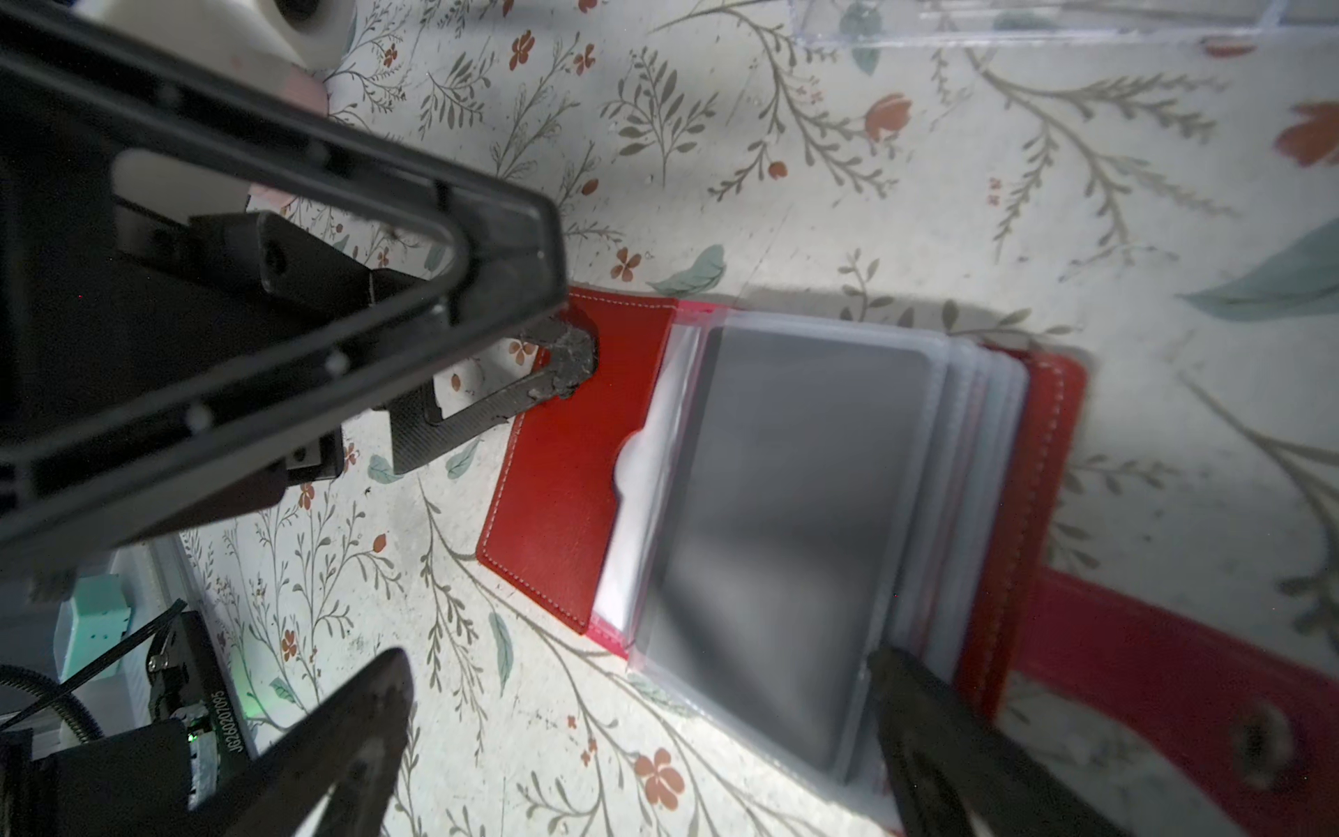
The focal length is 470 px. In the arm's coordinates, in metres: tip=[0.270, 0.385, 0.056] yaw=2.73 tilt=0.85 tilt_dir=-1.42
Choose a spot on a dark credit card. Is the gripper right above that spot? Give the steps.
Dark credit card: at (782, 508)
Where the gripper would land: (703, 653)
Error right in the image ≈ 0.022 m
Error up in the image ≈ 0.032 m
Image right, in the arm's axes = (cos(yaw), sin(yaw)) = (cos(2.73), sin(2.73)) = (-0.916, 0.400)
Image up, in the arm's axes = (-sin(yaw), cos(yaw)) = (-0.400, -0.916)
Move = error right × image right + error up × image up = 0.022 × (-0.916, 0.400) + 0.032 × (-0.400, -0.916) = (-0.033, -0.021) m
New position = tip + move = (0.270, 0.385) + (-0.033, -0.021) = (0.237, 0.364) m
Distance to move = √((-0.033)² + (-0.021)²) = 0.039 m
Lined up (within 0.02 m)? 0.039 ≥ 0.02, so no
